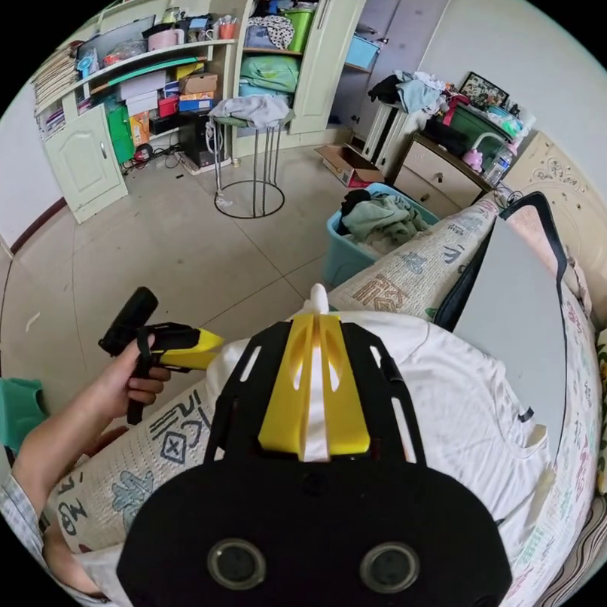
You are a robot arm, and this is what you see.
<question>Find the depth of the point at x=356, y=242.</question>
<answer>72.0 cm</answer>
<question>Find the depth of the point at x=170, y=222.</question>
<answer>103.5 cm</answer>
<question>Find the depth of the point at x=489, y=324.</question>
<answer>31.7 cm</answer>
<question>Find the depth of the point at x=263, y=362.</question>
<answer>8.5 cm</answer>
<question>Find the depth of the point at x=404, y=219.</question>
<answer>69.5 cm</answer>
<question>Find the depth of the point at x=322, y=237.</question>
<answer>108.7 cm</answer>
